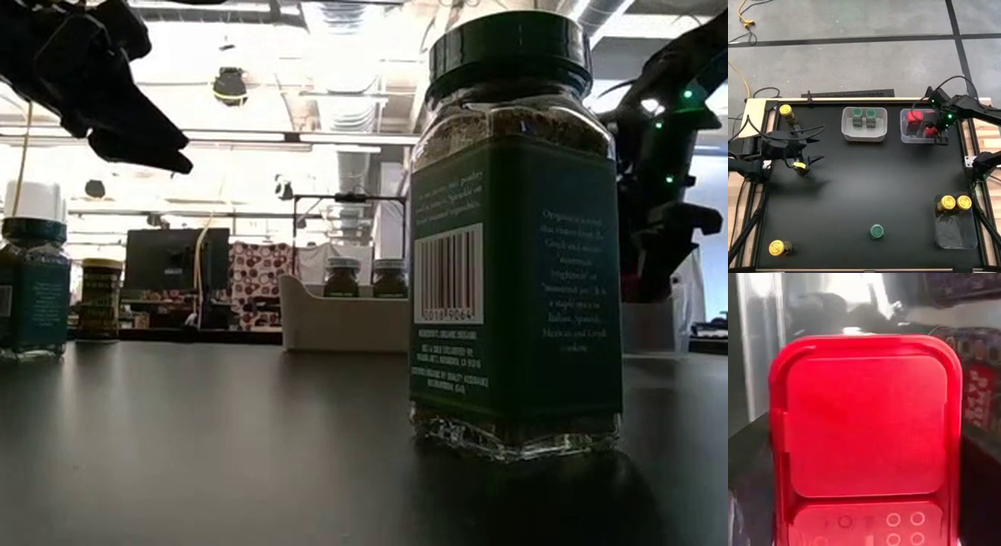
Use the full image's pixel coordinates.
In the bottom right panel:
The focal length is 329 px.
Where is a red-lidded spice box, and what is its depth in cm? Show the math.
Position in the image: (861, 438)
Endpoints: (772, 439), (959, 439)
Apparent span = 959 - 772 = 187 px
Real span ≈ 4.6 cm
Depth = focal length × real span / apparent span = 329 × 4.6 / 187 = 8.1 cm
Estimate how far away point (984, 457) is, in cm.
7.2
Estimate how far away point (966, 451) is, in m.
0.080
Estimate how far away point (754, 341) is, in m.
0.161
